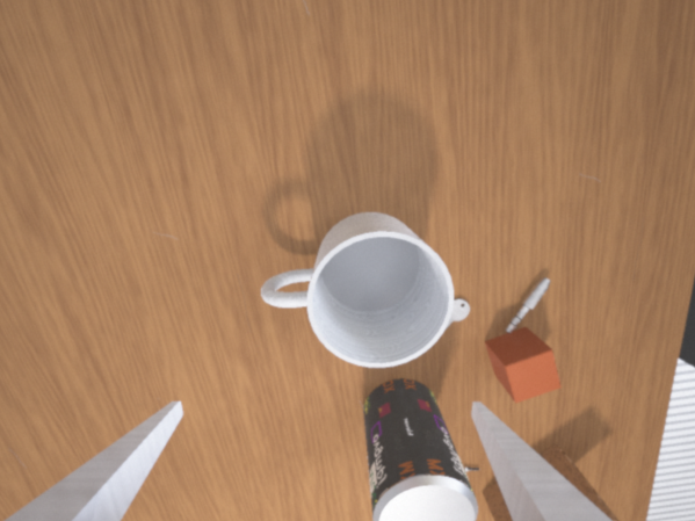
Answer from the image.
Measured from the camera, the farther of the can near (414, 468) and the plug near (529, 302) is the plug.
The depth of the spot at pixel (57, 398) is 31.0 centimetres.
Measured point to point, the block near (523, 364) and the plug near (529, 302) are 5.6 centimetres apart.
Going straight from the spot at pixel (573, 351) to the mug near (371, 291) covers 21.2 centimetres.
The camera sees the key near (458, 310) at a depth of 28.7 centimetres.
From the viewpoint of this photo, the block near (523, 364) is 26.1 centimetres away.
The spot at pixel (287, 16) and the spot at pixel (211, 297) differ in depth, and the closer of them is the spot at pixel (287, 16).
